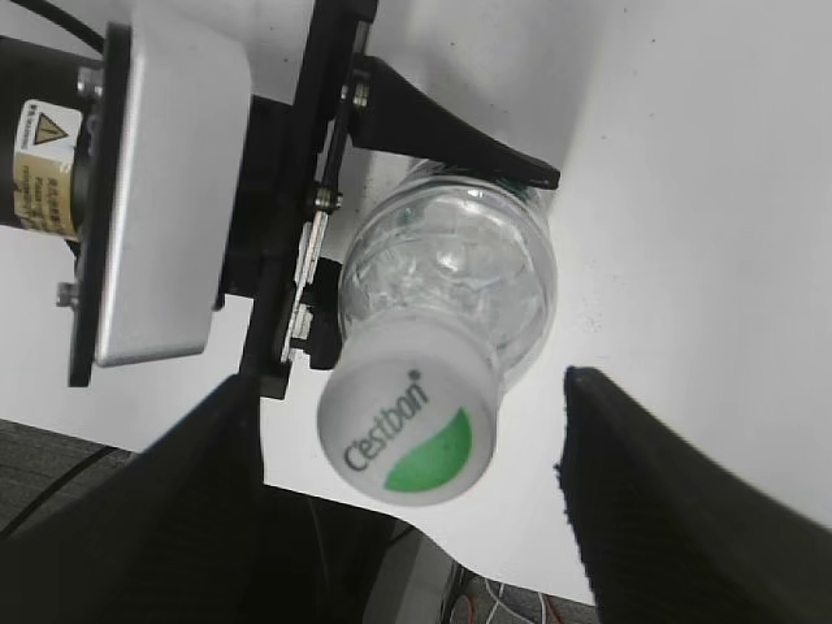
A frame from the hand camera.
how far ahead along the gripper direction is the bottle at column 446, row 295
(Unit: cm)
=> Along the tool axis, the bottle at column 446, row 295 sits beyond the tool tip by 4 centimeters.
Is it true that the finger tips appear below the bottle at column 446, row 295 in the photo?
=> Yes.
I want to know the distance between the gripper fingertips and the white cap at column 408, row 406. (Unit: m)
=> Straight-line range from the fingertips to the white cap at column 408, row 406: 0.02 meters.
